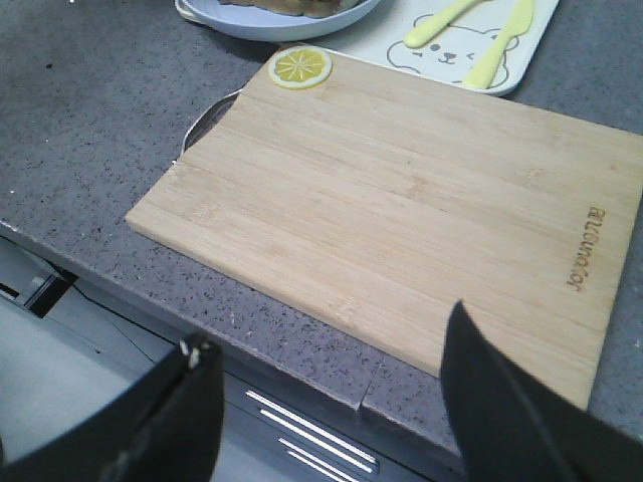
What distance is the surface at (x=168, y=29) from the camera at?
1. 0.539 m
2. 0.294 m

1.

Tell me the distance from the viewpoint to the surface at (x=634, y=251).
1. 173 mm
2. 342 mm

2.

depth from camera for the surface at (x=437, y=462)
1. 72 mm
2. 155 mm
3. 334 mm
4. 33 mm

3.

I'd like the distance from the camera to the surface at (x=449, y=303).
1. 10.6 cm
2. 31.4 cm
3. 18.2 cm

2.

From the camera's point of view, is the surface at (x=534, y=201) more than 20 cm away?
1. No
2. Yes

2.

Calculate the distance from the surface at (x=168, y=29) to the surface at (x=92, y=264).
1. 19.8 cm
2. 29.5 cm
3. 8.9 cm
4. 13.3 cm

2.

